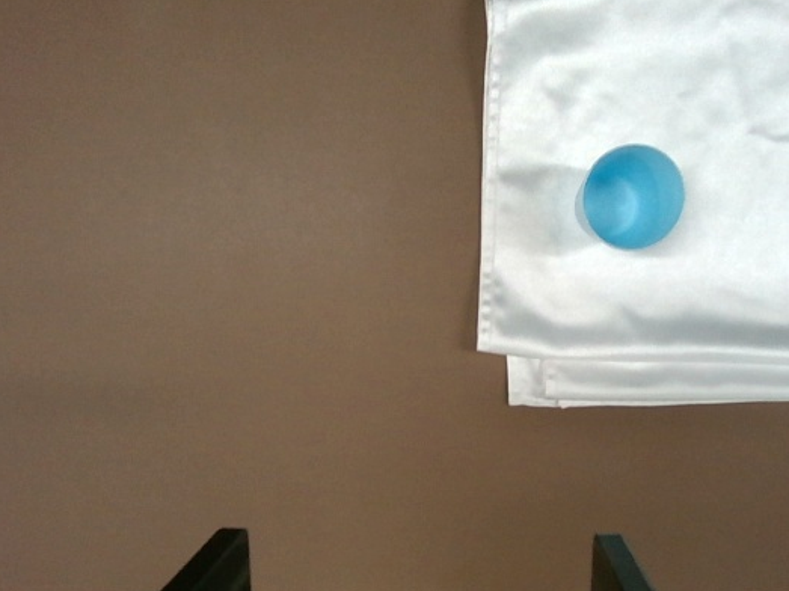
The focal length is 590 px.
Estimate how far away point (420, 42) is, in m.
0.487
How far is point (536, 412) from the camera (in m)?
0.532
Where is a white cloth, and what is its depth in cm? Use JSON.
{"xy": [783, 88], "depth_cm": 48.5}
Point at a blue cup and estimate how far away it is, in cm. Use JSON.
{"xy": [632, 196], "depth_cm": 49.9}
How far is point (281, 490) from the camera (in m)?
0.546
